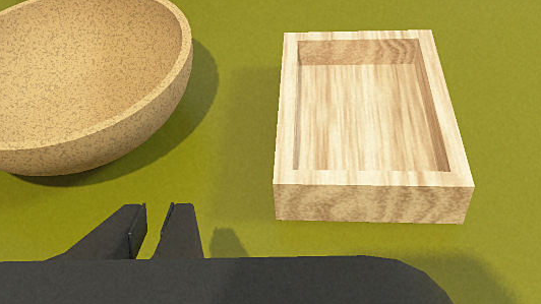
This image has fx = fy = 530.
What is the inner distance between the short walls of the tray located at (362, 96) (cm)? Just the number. 6.6
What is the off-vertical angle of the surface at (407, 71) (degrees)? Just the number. 90
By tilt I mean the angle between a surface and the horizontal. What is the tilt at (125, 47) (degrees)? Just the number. 48
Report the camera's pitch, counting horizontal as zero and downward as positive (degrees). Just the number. 47
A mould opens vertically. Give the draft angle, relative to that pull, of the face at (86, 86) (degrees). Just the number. 90
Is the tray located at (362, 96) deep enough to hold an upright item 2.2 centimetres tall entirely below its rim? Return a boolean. false
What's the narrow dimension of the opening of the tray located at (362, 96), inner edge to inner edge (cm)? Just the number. 4.6
